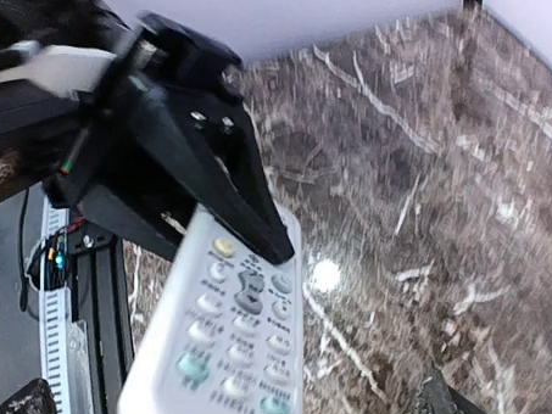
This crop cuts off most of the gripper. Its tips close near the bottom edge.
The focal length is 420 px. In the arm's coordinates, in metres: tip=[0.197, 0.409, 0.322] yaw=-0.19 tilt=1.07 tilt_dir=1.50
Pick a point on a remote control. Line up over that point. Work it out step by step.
Remote control: pixel (212, 392)
Spot straight below the gripper: (236, 408)
Gap right in the image ~ -0.006 m
Gap up in the image ~ 0.004 m
Image right, in the arm's axes = (cos(yaw), sin(yaw)) = (cos(-0.19), sin(-0.19)) = (0.982, -0.189)
Image up, in the arm's axes = (-sin(yaw), cos(yaw)) = (0.189, 0.982)
Move = gap right * image right + gap up * image up = -0.006 * (0.982, -0.189) + 0.004 * (0.189, 0.982) = (-0.005, 0.005) m
New position = tip + move = (0.197, 0.409) + (-0.005, 0.005) = (0.192, 0.414) m
Length of the move = sqrt((-0.005)**2 + 0.005**2) = 0.007 m
Lined up already (within 0.02 m)? 0.007 < 0.02, so yes
